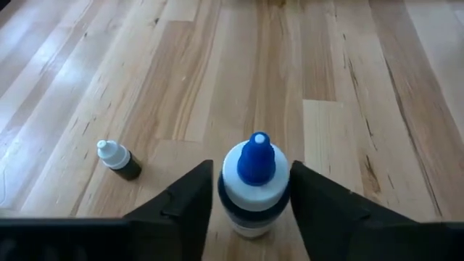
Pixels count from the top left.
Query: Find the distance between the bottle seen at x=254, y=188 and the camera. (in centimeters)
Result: Roughly 9.0 cm from the viewpoint.
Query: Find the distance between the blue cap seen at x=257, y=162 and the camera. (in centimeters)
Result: Roughly 8.3 cm from the viewpoint.
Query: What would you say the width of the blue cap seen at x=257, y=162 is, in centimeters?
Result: It measures about 1.3 cm.
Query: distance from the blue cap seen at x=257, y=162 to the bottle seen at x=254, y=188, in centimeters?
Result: I get 1.3 cm.
